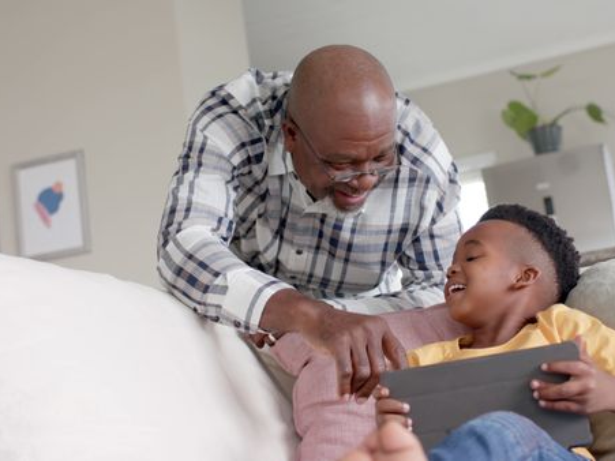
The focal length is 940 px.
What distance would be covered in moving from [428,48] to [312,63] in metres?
4.85

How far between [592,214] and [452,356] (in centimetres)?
474

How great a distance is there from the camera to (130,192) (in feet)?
12.4

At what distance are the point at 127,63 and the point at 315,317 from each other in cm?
295

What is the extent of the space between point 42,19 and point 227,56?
2.60 feet

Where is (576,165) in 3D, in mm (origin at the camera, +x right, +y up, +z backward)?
(1725, 416, -5963)

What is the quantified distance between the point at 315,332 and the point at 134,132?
2.85 meters

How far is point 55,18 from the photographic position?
4.01 metres

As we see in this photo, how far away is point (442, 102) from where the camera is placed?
6774 millimetres

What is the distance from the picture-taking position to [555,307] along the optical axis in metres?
1.40

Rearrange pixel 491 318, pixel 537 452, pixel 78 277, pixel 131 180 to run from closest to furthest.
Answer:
pixel 537 452
pixel 78 277
pixel 491 318
pixel 131 180

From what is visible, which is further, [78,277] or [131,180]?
[131,180]

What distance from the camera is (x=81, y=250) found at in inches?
151

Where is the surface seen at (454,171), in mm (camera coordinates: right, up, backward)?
(279, 112, -1763)

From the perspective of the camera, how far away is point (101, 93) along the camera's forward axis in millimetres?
3896

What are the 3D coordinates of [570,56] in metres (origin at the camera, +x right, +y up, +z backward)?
(1.84, 1.21, -6.49)

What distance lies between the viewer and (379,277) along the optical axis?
1744 mm

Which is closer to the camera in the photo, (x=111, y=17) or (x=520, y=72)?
(x=111, y=17)

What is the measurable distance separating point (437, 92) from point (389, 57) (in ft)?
1.96

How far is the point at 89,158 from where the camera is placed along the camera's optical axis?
12.7 feet

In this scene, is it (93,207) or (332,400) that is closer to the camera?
(332,400)

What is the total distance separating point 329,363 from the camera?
1.31 metres

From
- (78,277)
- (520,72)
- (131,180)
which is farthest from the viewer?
(520,72)
